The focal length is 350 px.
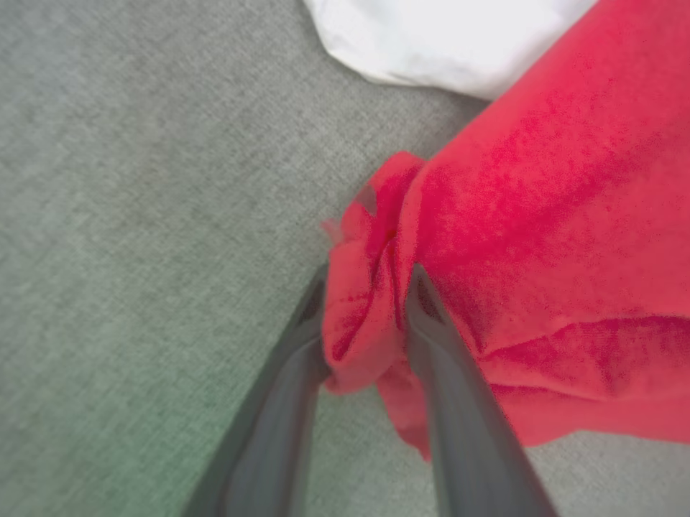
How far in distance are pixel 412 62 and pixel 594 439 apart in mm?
149

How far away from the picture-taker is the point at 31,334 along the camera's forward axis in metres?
0.091

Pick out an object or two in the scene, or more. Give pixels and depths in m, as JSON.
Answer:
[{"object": "garment", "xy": [610, 215], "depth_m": 0.096}]

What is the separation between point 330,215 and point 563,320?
2.97 inches

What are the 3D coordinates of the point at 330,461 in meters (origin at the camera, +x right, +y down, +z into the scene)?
(-0.004, 0.059, 0.104)

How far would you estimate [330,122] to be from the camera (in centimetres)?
9.8

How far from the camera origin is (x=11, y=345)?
0.298 ft

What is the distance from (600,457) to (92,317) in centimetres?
17.7

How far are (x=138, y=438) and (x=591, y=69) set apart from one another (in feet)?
0.517

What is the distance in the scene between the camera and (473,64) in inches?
3.75

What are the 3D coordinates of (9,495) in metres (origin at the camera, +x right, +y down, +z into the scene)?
(-0.084, 0.060, 0.093)

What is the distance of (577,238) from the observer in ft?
0.321

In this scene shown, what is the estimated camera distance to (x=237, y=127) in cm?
9.5

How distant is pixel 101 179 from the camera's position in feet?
0.301

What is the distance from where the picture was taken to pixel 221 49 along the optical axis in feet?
0.307
